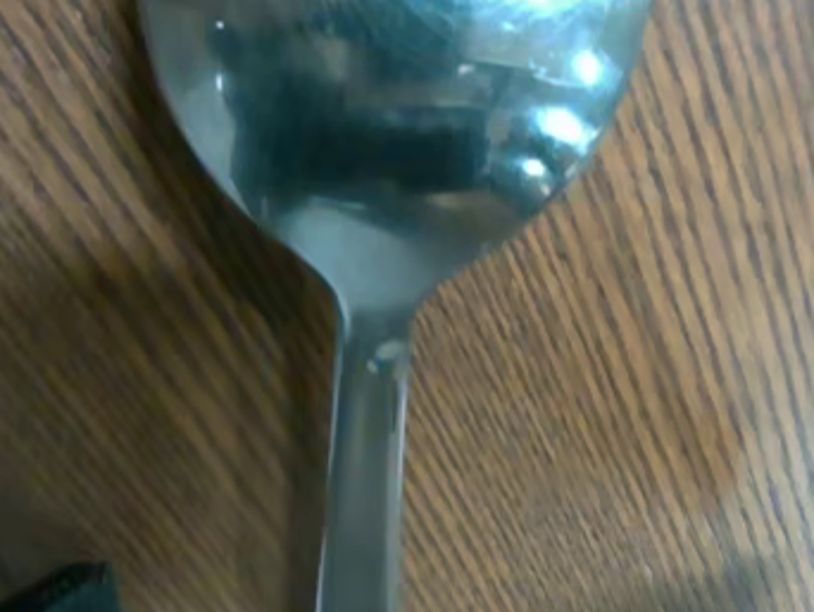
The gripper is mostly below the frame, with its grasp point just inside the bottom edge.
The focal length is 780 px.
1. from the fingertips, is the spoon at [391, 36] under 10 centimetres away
Yes.
